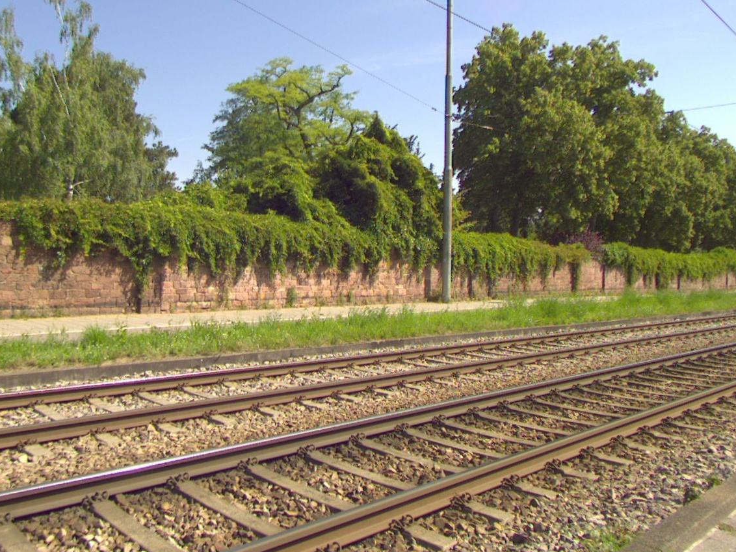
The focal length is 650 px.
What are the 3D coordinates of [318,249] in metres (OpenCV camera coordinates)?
(-1.52, -0.77, 19.47)

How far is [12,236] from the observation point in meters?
12.3

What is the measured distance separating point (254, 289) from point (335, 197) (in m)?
5.78

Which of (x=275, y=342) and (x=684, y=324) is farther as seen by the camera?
(x=684, y=324)

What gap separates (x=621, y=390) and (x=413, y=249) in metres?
14.3

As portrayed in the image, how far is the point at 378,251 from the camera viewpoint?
872 inches

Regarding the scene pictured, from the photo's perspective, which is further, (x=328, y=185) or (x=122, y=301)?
(x=328, y=185)

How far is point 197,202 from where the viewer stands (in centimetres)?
1746

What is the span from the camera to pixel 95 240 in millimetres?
13680

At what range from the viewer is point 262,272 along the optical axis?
59.0ft

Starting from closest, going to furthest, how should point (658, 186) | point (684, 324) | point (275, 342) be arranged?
point (275, 342), point (684, 324), point (658, 186)

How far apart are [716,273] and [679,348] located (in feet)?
157

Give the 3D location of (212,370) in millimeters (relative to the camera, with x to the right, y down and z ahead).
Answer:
(-2070, 1220, 8395)

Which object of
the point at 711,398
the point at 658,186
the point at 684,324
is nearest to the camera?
the point at 711,398

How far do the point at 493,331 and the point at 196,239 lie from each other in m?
7.37

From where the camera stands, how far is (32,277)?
42.2 ft

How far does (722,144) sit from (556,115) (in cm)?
3798

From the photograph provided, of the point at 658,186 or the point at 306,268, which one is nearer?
the point at 306,268

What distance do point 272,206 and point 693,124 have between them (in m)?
60.3

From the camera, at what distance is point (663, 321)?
20.8 m

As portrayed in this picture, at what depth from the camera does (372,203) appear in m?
21.2

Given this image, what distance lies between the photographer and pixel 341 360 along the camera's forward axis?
10.4 meters

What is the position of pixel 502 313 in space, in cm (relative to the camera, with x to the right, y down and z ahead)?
(341, 92, 1761)
